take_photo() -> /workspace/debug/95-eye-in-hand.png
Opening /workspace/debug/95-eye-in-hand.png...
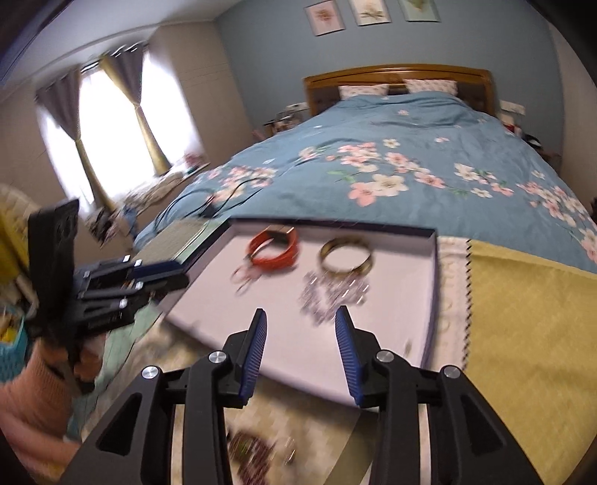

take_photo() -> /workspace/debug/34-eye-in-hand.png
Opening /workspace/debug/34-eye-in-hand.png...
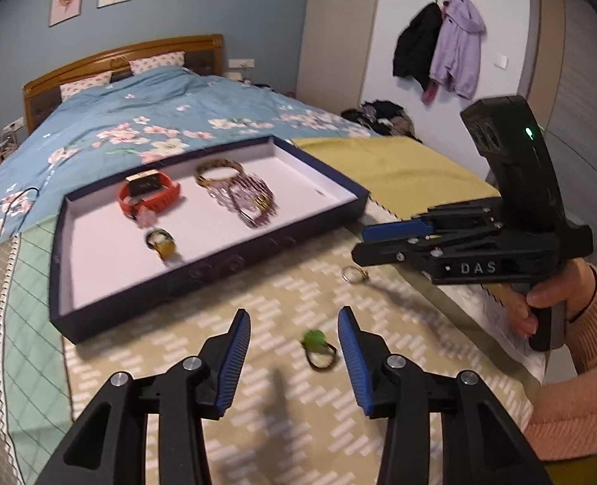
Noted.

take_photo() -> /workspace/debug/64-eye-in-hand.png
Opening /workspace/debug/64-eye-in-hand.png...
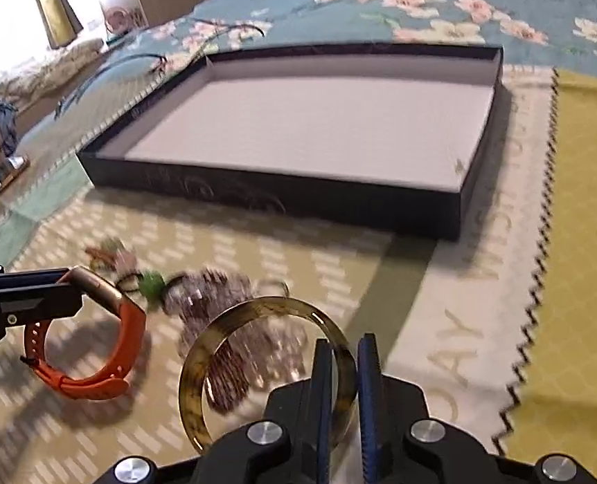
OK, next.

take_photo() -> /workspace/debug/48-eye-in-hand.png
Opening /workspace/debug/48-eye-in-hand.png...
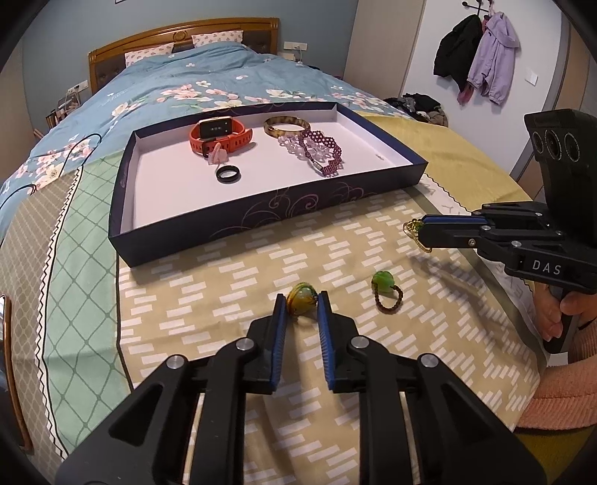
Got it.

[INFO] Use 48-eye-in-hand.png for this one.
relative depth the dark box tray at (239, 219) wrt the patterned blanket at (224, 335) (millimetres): 38
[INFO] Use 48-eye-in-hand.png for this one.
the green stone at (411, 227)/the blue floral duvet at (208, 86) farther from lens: blue floral duvet
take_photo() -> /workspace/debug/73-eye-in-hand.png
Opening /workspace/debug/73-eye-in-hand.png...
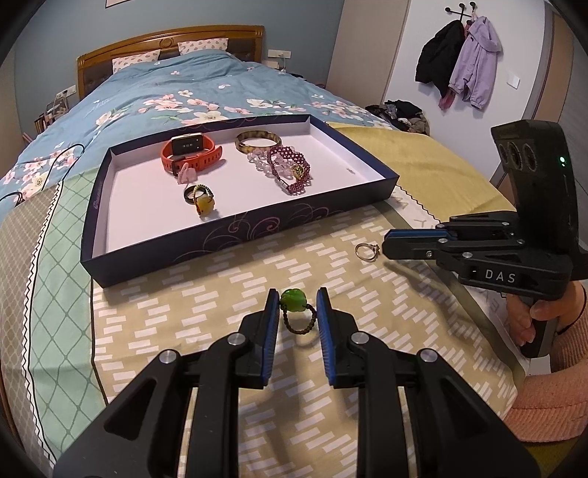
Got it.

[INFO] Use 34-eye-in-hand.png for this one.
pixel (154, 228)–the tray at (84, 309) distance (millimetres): 117
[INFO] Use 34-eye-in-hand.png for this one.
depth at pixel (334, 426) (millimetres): 115
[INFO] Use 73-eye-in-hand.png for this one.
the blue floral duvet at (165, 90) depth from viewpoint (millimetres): 637
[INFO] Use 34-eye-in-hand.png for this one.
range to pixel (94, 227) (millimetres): 206
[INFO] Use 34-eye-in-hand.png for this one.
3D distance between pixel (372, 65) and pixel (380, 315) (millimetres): 2096
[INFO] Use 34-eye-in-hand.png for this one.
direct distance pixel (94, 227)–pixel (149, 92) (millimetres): 1531
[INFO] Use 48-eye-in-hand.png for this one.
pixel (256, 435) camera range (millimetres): 80
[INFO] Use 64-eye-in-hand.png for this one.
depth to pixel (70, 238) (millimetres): 283
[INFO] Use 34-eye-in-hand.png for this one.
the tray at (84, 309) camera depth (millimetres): 112
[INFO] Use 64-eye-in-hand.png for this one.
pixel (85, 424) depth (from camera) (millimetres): 169
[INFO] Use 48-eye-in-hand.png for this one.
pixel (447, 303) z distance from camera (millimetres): 143
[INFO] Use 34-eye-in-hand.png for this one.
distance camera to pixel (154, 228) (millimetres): 216
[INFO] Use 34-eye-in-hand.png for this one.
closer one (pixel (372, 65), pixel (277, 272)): pixel (277, 272)
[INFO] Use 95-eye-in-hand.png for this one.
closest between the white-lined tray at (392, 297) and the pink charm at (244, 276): white-lined tray
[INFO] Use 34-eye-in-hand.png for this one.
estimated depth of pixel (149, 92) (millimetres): 1190
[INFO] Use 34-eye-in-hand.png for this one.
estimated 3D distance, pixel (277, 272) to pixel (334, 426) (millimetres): 121
